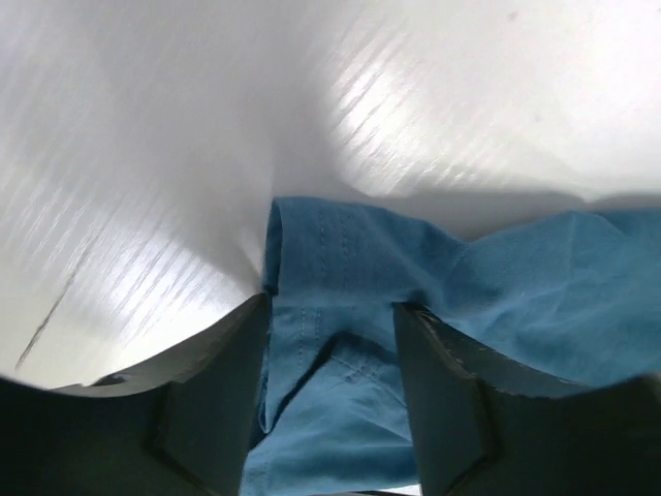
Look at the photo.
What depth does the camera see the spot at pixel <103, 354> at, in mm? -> 145 mm.
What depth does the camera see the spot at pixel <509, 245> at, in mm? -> 142 mm.
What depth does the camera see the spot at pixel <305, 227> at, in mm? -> 124 mm.
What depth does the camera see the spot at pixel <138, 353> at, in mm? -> 147 mm.
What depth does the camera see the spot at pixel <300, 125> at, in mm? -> 107 mm.
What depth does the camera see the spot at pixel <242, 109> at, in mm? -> 101 mm.
